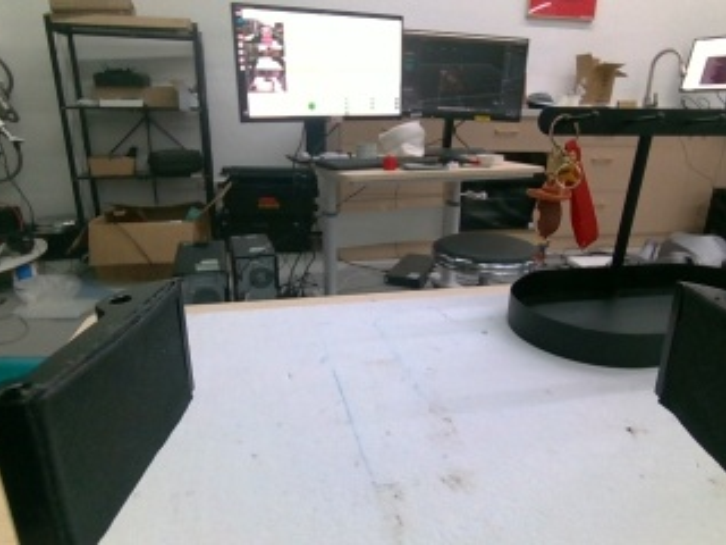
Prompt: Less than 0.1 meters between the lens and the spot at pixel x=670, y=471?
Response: No.

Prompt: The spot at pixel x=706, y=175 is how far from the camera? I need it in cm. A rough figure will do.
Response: 309 centimeters.

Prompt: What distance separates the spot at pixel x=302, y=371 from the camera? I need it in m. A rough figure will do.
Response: 0.37 meters.

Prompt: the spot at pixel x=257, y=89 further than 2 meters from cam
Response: No.

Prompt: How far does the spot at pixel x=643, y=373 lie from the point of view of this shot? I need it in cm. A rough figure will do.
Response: 37 centimeters.

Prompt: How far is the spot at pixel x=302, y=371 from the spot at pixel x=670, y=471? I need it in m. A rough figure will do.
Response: 0.24 meters.

